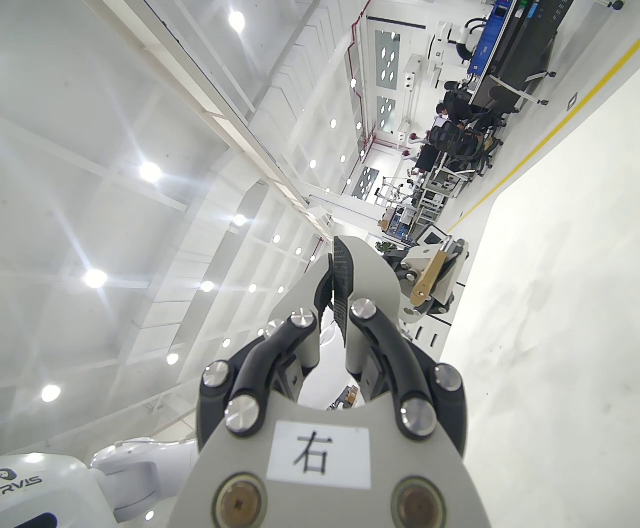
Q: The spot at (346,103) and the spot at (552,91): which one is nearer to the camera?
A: The spot at (552,91).
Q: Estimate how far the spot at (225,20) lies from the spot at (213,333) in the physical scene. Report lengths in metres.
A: 4.88 meters.
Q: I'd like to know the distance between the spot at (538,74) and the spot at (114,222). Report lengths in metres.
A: 4.66 meters.
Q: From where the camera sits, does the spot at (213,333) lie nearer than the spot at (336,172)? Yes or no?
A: Yes.
